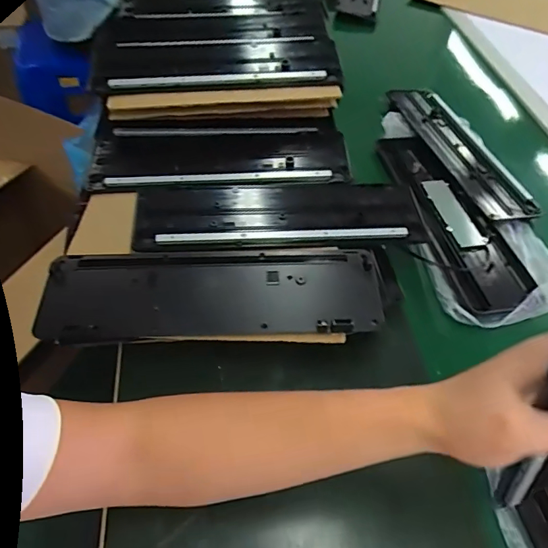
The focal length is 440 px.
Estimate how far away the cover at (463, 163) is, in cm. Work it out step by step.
Opposite edges: (402, 90), (520, 219)
Real size ~ 29.7 cm
Apparent size = sqrt((520 - 402)**2 + (219 - 90)**2) = 175 px
Depth = focal length * real size / apparent size = 440 * 29.7 / 175 = 74.7 cm
